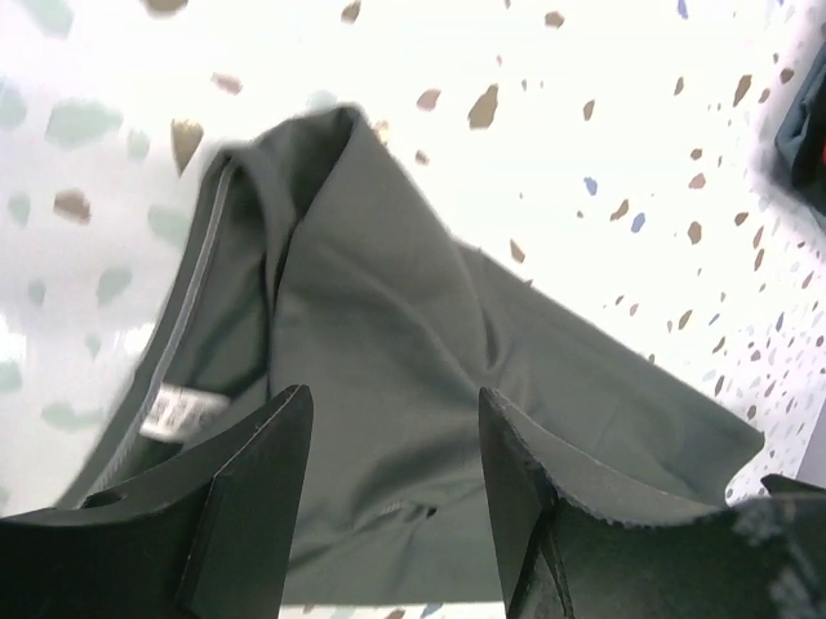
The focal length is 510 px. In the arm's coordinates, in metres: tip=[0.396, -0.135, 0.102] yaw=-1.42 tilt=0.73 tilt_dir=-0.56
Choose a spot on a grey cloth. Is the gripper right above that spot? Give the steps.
Grey cloth: pixel (340, 290)
Where the gripper would land: (303, 319)
Error right in the image ≈ 0.013 m
Error up in the image ≈ 0.014 m
Image right, in the arm's axes = (cos(yaw), sin(yaw)) = (cos(-1.42), sin(-1.42)) = (0.150, -0.989)
Image up, in the arm's axes = (-sin(yaw), cos(yaw)) = (0.989, 0.150)
Move = error right × image right + error up × image up = 0.013 × (0.150, -0.989) + 0.014 × (0.989, 0.150) = (0.016, -0.011) m
Target = tip + move = (0.396, -0.135) + (0.016, -0.011) = (0.412, -0.146) m
Distance to move = √(0.016² + (-0.011)²) = 0.019 m
Lined up (within 0.02 m)? 0.019 < 0.02, so yes
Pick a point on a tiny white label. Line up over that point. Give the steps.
Tiny white label: pixel (182, 412)
Where the gripper would land: (303, 319)
Error right in the image ≈ -0.052 m
Error up in the image ≈ -0.035 m
Image right, in the arm's axes = (cos(yaw), sin(yaw)) = (cos(-1.42), sin(-1.42)) = (0.150, -0.989)
Image up, in the arm's axes = (-sin(yaw), cos(yaw)) = (0.989, 0.150)
Move = error right × image right + error up × image up = -0.052 × (0.150, -0.989) + (-0.035) × (0.989, 0.150) = (-0.042, 0.046) m
Target = tip + move = (0.396, -0.135) + (-0.042, 0.046) = (0.354, -0.089) m
Distance to move = √((-0.042)² + 0.046²) = 0.062 m
Lined up to begin with (within 0.02 m)? 0.062 ≥ 0.02, so no
